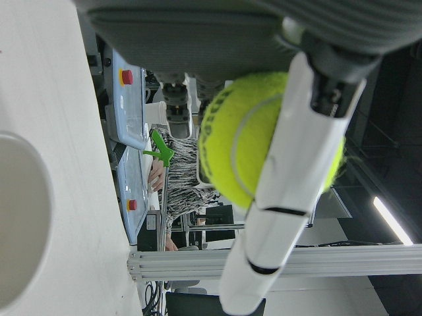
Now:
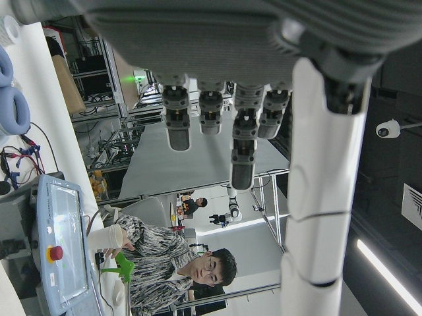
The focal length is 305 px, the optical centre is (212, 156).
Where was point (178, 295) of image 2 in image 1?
[200, 205]
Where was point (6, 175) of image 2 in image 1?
out of view
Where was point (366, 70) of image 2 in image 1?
on the gripper
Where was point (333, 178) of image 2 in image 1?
moved
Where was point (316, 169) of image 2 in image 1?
moved
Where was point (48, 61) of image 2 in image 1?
out of view
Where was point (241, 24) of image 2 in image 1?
on the gripper
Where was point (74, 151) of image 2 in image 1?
hidden
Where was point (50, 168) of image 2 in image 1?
hidden
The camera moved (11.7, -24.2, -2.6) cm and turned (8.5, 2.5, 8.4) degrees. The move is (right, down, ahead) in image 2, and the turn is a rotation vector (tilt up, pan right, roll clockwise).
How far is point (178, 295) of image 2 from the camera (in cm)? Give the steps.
Match in image 1: (200, 205)
Lens distortion: small
With the camera's turn undone = (200, 205) rotated by (-8.5, -2.5, -8.4) degrees = (197, 255)
Parallax in y = 255 − 295 = -40 px
Pixels from centre = 255 − 156 = 99 px
Depth = (focal length × move down − pixels from centre × move ahead) ÷ parallax = (305 × (-24.2) − 99 × (-2.6)) ÷ (-40) = (-7381 − (-257.4)) ÷ (-40) = -7123.6 ÷ (-40) = 178.1 cm
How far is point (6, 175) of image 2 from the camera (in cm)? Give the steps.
Match in image 1: out of view, so can't triangulate
Depth by eye ≈ 69.3 cm
